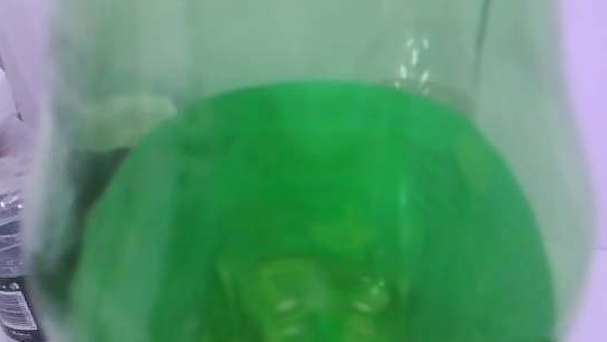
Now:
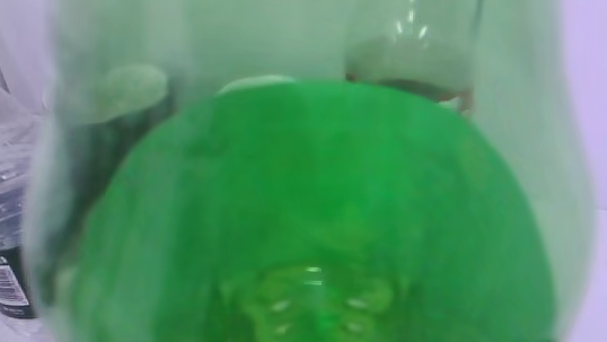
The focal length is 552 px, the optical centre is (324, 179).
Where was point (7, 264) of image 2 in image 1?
[19, 290]
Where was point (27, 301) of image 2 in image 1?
[36, 326]
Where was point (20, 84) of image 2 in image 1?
[34, 110]
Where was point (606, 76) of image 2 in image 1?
[602, 118]
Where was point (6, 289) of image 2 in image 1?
[16, 314]
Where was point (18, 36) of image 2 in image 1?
[35, 65]
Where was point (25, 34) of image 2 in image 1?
[41, 63]
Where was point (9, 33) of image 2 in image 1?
[26, 62]
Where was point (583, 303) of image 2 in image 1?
[580, 339]
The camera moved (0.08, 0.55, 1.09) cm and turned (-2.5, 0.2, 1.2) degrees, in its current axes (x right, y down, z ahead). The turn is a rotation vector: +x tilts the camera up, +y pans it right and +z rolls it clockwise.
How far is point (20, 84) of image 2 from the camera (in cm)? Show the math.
Same point in image 1: (34, 110)
Lens distortion: small
With the camera's turn undone = (34, 110) rotated by (2.5, -0.2, -1.2) degrees = (28, 91)
Disparity in x = 28 - 20 = 8 px, too small to triangulate
Estimated depth ≈ 51.7 cm
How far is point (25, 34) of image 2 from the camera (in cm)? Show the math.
Same point in image 1: (41, 63)
Lens distortion: small
With the camera's turn undone = (41, 63) rotated by (2.5, -0.2, -1.2) degrees = (33, 43)
Disparity in y = 43 - 34 = 9 px, too small to triangulate
Estimated depth ≈ 47.6 cm
